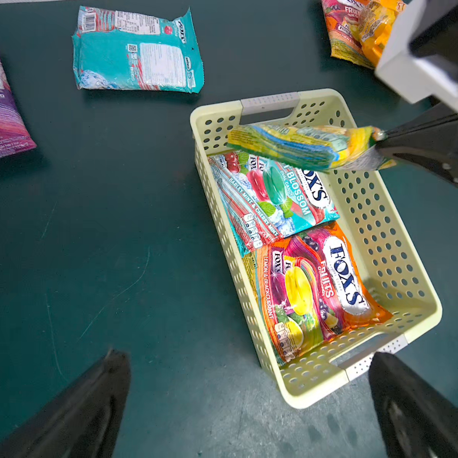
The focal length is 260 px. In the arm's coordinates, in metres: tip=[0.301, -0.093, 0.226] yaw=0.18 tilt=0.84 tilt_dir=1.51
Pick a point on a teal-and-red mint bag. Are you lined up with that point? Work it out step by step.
Teal-and-red mint bag: pixel (275, 193)
Going straight down, the gripper lands at: (201, 334)
Offset right in the image ≈ 0.086 m
Offset up in the image ≈ 0.163 m
Image right, in the arm's axes = (cos(yaw), sin(yaw)) = (cos(0.18), sin(0.18)) = (0.984, 0.179)
Image up, in the arm's axes = (-sin(yaw), cos(yaw)) = (-0.179, 0.984)
Move = offset right × image right + offset up × image up = 0.086 × (0.984, 0.179) + 0.163 × (-0.179, 0.984) = (0.055, 0.176) m
Goal = tip + move = (0.301, -0.093) + (0.055, 0.176) = (0.356, 0.083) m
Length of the move = √(0.055² + 0.176²) = 0.184 m
Lined up (within 0.02 m)? 0.184 ≥ 0.02, so no
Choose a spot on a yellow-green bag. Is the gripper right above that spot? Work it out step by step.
Yellow-green bag: pixel (300, 149)
Going straight down, the gripper lands at: (201, 334)
Offset right in the image ≈ 0.061 m
Offset up in the image ≈ 0.140 m
Image right, in the arm's axes = (cos(yaw), sin(yaw)) = (cos(0.18), sin(0.18)) = (0.984, 0.179)
Image up, in the arm's axes = (-sin(yaw), cos(yaw)) = (-0.179, 0.984)
Move = offset right × image right + offset up × image up = 0.061 × (0.984, 0.179) + 0.140 × (-0.179, 0.984) = (0.035, 0.149) m
Goal = tip + move = (0.301, -0.093) + (0.035, 0.149) = (0.336, 0.056) m
Length of the move = √(0.035² + 0.149²) = 0.153 m
Lined up (within 0.02 m)? 0.153 ≥ 0.02, so no
